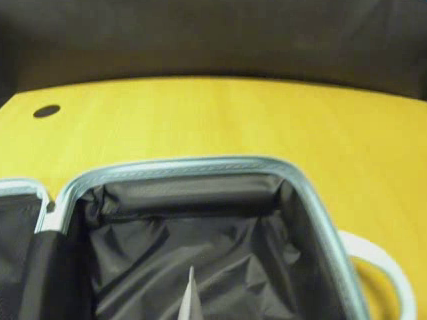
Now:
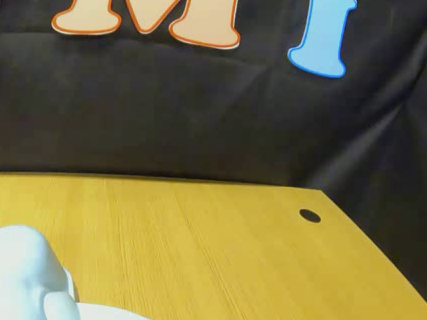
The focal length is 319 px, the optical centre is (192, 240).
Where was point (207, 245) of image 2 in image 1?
[357, 142]
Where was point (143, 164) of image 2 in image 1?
[284, 71]
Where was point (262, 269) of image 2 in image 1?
[408, 168]
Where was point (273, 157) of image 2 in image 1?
[403, 73]
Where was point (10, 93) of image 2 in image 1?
[147, 6]
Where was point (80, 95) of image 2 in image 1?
[219, 6]
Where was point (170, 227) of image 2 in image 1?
[321, 125]
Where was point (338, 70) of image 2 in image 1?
out of view
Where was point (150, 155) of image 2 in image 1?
[290, 63]
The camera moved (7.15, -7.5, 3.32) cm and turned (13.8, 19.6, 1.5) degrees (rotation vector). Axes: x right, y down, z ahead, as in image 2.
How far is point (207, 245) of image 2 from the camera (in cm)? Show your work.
Same point in image 1: (357, 142)
Lens distortion: too large to triangulate
Depth: about 52.3 cm
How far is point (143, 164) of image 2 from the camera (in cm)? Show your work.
Same point in image 1: (284, 71)
Lens distortion: too large to triangulate
Depth: about 64.5 cm
